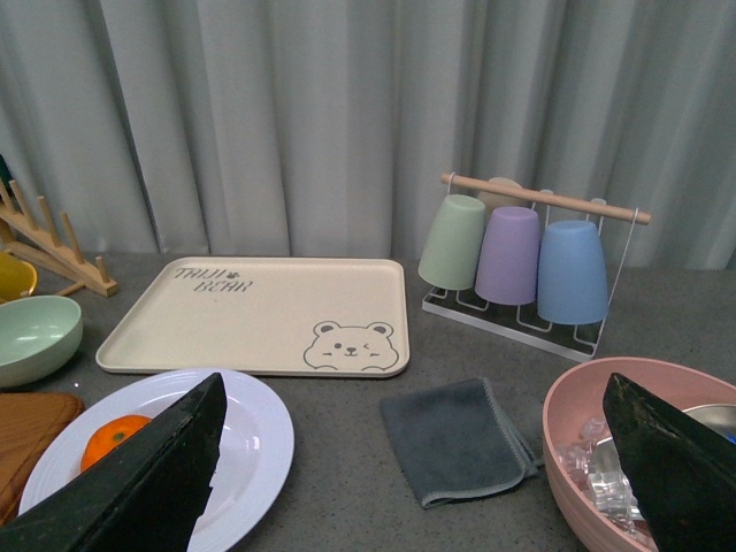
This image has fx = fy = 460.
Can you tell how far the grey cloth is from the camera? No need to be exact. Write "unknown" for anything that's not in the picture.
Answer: Approximately 454 millimeters.
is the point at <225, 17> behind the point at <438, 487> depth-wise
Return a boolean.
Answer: True
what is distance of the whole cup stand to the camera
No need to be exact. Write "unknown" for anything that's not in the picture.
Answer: Approximately 646 millimeters.
